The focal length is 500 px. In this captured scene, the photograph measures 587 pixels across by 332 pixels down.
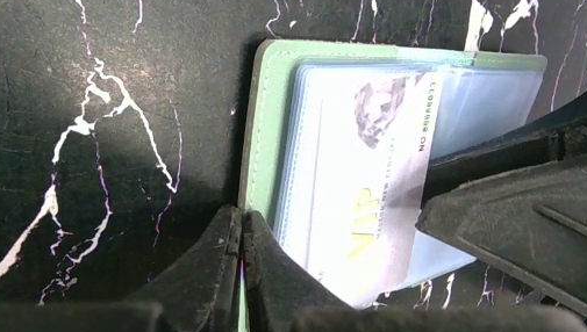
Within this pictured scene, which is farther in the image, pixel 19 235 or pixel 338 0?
pixel 338 0

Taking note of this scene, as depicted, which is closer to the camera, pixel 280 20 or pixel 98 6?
pixel 98 6

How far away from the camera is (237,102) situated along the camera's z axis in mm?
136

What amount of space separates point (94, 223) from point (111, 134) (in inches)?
0.92

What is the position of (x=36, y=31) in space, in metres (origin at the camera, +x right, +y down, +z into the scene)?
(-0.052, -0.027, 0.096)

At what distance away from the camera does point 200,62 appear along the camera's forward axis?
12.4 centimetres

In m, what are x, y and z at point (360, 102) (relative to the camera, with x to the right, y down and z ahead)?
(0.020, -0.019, 0.154)

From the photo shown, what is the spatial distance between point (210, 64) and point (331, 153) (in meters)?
0.05

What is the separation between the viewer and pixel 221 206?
0.15 metres

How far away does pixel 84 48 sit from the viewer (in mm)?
104

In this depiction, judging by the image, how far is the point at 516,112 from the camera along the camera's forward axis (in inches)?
8.99

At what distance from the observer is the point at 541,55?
232 mm

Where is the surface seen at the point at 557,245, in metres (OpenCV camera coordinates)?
(0.084, 0.025, 0.169)

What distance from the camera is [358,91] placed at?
0.15m

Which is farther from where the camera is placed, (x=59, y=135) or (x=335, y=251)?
(x=335, y=251)

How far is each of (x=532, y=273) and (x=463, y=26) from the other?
0.300ft

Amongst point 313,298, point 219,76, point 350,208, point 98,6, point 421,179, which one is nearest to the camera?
point 313,298

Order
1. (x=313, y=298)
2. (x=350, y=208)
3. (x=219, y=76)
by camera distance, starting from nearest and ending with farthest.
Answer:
(x=313, y=298), (x=219, y=76), (x=350, y=208)

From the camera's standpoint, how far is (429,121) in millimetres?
180

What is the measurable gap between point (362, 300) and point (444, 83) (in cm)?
8.6

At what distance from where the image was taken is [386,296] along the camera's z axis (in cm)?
23.0

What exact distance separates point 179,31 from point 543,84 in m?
0.20
